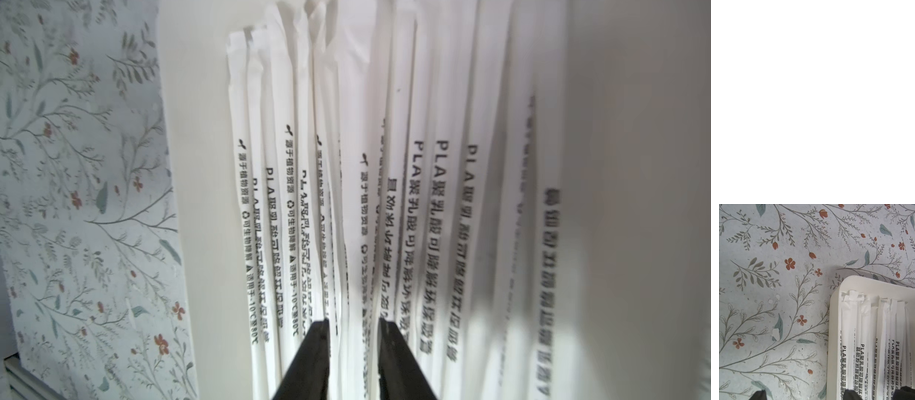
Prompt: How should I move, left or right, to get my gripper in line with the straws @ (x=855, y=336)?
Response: right

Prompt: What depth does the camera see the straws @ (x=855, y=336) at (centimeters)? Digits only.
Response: 20.6

